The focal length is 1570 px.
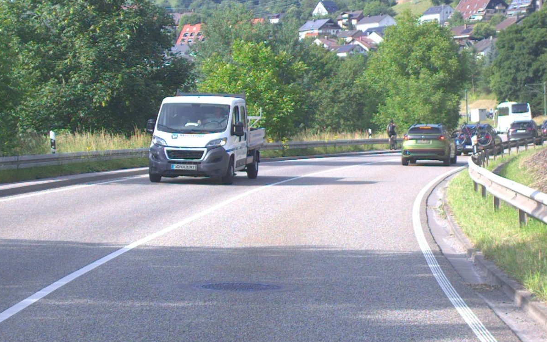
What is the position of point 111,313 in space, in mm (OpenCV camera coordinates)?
(-1307, 1142, 12690)

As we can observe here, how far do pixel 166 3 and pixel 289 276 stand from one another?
130ft

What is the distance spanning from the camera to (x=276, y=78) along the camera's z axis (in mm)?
72428

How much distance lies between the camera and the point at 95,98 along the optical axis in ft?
177

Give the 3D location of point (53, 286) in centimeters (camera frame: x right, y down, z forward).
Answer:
(-205, 107, 1462)

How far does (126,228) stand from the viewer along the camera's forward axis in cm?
2300

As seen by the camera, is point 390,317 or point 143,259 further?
point 143,259

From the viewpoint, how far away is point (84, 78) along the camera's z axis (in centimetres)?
5751

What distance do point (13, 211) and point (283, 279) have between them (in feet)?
36.0

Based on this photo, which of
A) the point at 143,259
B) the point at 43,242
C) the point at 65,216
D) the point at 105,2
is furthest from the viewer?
the point at 105,2

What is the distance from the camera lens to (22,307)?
12933mm

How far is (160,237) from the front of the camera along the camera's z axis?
68.9 ft

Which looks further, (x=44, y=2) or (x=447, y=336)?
(x=44, y=2)

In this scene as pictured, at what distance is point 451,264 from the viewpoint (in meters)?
17.8

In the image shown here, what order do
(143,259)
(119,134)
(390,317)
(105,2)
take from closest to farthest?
(390,317) → (143,259) → (119,134) → (105,2)

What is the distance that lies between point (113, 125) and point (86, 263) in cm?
3882

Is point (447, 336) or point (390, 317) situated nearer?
point (447, 336)

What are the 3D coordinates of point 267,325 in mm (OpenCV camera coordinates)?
(-46, 1188, 12231)

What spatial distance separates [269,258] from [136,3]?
1495 inches

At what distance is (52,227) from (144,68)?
3209 cm

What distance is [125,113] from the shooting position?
54.5 meters

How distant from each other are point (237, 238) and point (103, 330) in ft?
30.9

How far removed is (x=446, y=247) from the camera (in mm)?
20141
